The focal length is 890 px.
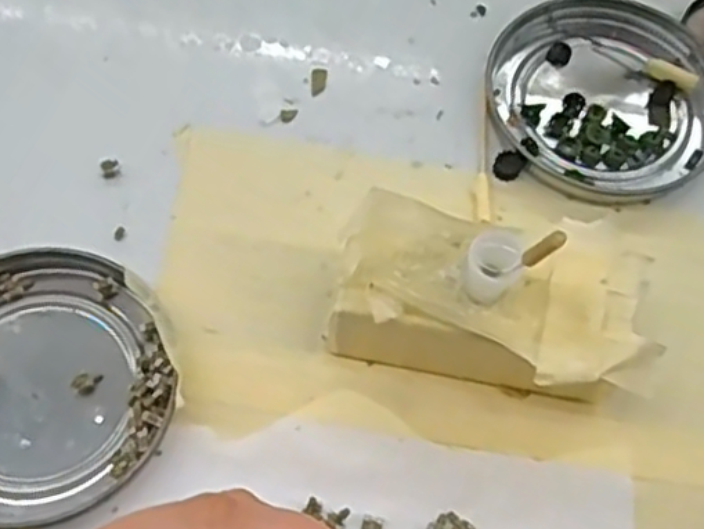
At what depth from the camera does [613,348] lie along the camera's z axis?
22.7 cm

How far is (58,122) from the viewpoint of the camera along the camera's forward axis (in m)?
0.297

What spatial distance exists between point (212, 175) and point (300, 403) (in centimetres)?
8.3

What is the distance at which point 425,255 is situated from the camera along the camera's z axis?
0.239 meters

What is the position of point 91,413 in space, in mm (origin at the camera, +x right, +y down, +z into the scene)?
(-74, 42, 250)

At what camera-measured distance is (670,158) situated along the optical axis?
11.59 inches

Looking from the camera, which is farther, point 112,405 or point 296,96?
point 296,96

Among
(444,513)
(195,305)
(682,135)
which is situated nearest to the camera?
(444,513)

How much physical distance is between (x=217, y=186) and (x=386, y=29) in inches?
3.40

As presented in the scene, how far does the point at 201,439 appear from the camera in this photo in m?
0.245

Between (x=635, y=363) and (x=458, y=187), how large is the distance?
0.088 m

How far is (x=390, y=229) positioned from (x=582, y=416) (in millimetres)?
79

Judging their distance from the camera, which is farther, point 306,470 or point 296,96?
point 296,96

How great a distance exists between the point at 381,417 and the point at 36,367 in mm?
101

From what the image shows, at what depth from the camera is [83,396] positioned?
251mm

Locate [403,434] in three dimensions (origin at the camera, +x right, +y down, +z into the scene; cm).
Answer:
(1.4, 4.8, 24.9)

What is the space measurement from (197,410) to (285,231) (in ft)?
0.208

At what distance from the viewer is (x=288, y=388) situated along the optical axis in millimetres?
255

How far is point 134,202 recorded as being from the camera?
0.283 m

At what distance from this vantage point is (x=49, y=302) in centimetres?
26.5

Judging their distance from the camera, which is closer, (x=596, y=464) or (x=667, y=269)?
(x=596, y=464)

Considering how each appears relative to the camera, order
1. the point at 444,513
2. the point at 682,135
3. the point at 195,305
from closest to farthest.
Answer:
the point at 444,513 < the point at 195,305 < the point at 682,135

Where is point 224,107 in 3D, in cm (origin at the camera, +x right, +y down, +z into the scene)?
(-4.3, -5.3, 30.0)
